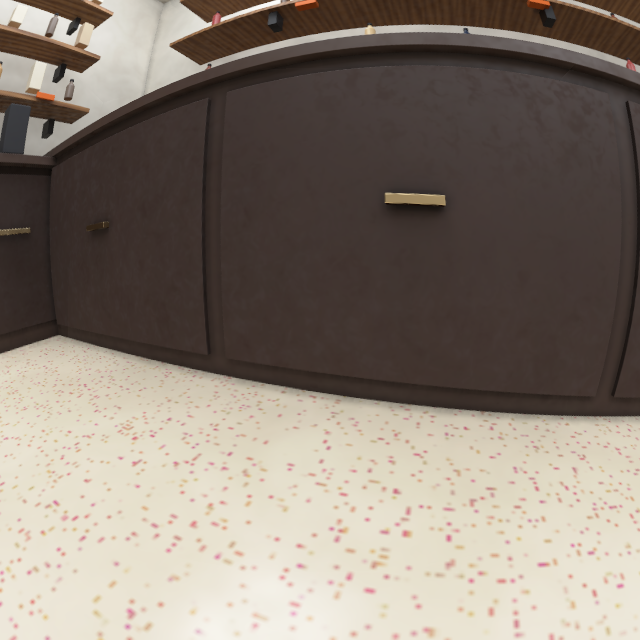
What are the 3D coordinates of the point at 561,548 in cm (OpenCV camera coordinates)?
(32.0, 30.3, 26.2)

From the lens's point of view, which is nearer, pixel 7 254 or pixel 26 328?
pixel 7 254

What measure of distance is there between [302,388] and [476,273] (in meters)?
0.486

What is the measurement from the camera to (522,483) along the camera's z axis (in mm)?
407

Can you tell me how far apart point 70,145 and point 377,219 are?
49.28 inches

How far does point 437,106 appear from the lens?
532 millimetres

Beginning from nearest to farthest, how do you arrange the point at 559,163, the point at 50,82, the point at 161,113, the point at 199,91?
the point at 559,163 < the point at 199,91 < the point at 161,113 < the point at 50,82

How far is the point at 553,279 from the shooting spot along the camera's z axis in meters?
0.535

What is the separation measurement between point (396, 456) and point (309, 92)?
77.9cm

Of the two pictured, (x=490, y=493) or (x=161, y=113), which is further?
(x=161, y=113)

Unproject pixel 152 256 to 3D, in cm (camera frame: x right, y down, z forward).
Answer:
(-48.8, -18.5, 83.7)

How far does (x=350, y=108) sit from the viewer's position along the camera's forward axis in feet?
1.930

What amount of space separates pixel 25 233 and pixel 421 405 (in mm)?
1601

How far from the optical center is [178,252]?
80.3cm

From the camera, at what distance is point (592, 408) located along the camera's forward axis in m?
0.559

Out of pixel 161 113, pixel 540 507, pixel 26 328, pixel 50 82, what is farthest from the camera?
pixel 50 82

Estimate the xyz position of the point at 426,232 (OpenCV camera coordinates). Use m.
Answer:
(0.213, -0.175, 0.603)

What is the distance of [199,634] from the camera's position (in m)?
0.193

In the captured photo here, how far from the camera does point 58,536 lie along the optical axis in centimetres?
26.1

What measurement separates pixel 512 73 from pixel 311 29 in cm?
192.7

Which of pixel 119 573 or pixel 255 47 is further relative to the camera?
pixel 255 47

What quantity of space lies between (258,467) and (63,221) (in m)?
1.244

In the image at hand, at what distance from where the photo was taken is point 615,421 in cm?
51.9
